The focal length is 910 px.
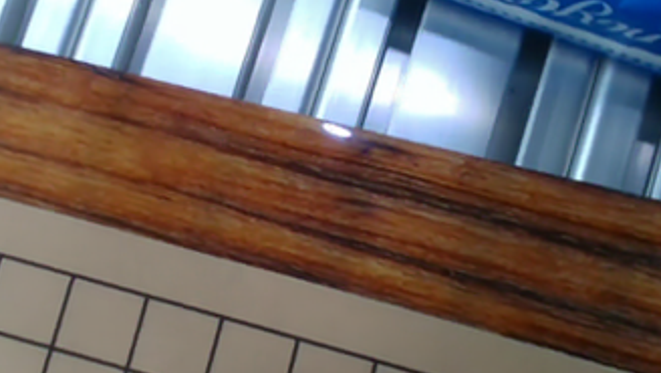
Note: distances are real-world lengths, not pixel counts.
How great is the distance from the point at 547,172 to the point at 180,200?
0.365 feet

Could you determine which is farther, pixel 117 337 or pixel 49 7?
pixel 49 7

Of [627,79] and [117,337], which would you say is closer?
[117,337]

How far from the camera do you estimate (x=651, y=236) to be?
27.5cm

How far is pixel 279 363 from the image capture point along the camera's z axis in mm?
266

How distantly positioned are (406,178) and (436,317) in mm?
43

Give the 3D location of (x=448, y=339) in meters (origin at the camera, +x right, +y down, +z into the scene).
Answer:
(0.034, 0.045, 0.268)

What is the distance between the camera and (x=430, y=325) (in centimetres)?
26.9

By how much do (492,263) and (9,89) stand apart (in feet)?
0.519

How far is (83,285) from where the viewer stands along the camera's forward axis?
10.61 inches

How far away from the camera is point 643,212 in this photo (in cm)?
27.6

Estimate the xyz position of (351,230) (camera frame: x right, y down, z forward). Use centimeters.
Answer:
(0.6, 1.3, 27.4)

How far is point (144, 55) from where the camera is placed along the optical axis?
0.287m

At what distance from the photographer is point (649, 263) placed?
27.4 cm

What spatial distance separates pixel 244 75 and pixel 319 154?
3.5 cm

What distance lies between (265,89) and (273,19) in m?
0.023

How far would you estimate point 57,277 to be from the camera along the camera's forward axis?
0.886 ft

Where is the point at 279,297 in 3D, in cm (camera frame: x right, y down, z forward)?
(-1.5, 3.3, 27.0)

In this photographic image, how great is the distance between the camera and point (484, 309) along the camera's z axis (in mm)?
271

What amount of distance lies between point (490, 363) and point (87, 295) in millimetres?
121

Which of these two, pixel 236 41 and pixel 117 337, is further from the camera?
pixel 236 41
